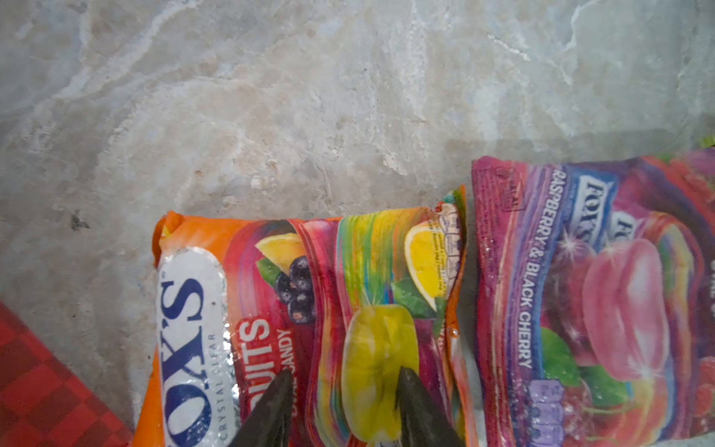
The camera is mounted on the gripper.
Compute the depth of the orange packet at (201, 309) in camera coordinates.
(a) 0.093 m
(b) 0.033 m
(c) 0.055 m
(d) 0.019 m
-> a
Report the depth value at pixel (461, 395).
(a) 0.102 m
(b) 0.055 m
-> a
Let me know the depth of pixel (383, 261).
(a) 0.060 m
(b) 0.095 m
-> b
Tell me if pixel (208, 262) is beyond 0.06 m from the camera.
(a) Yes
(b) No
-> a
In this picture, how far from the camera is pixel (508, 227)?
(a) 0.055 m
(b) 0.029 m
(c) 0.015 m
(d) 0.105 m
-> d
What's the as-the-crow-flies distance from pixel (467, 32) to the orange packet at (201, 309)?
(a) 0.187 m
(b) 0.041 m
(c) 0.019 m
(d) 0.088 m
-> a
Please report the distance between the lens and pixel (250, 282).
(a) 0.093 m
(b) 0.139 m
-> a
